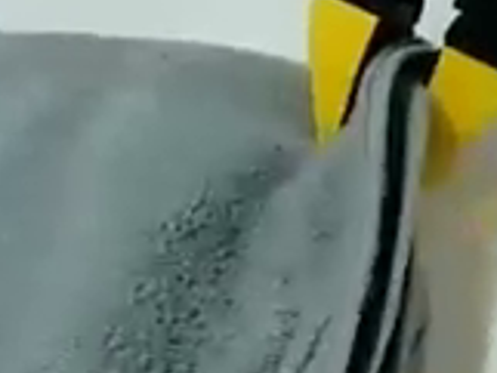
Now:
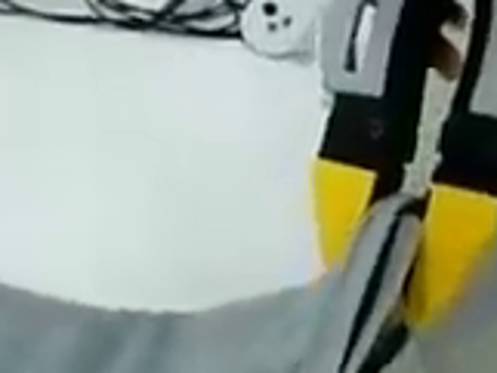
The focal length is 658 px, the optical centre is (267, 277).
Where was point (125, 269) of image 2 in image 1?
hidden
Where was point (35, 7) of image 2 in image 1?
out of view
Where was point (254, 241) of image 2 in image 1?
out of view
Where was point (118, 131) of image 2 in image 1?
out of view
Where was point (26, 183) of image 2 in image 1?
out of view
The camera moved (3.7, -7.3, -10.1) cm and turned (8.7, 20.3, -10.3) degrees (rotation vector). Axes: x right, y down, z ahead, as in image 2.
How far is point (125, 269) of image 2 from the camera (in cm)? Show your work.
In image 1: hidden, so can't triangulate
Estimated depth ≈ 37.0 cm
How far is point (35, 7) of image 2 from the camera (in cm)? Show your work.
In image 1: out of view, so can't triangulate
Estimated depth ≈ 58.8 cm
